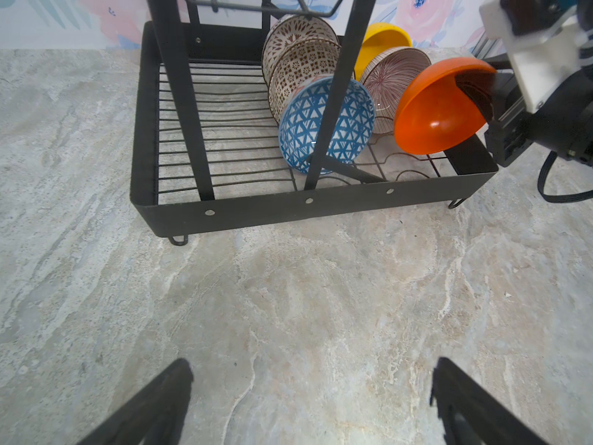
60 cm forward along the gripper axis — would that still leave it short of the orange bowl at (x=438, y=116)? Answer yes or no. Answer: No
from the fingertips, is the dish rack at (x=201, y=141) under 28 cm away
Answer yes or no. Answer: Yes
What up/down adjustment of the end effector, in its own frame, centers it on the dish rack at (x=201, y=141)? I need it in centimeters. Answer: Up 6.0 cm
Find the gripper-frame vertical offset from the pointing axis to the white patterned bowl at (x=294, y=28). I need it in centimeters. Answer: Up 15.7 cm
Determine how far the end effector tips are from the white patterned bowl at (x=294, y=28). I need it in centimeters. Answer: Around 36.3 cm
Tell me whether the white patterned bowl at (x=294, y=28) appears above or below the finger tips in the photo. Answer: Above
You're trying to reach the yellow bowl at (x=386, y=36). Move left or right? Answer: Right
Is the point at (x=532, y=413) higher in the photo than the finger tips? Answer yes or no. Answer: No
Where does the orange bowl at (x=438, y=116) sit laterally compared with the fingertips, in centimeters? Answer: Right 15.7 cm
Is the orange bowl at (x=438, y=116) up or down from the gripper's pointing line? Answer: Up
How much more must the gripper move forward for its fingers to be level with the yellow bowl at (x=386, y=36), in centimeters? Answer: Around 38.0 cm
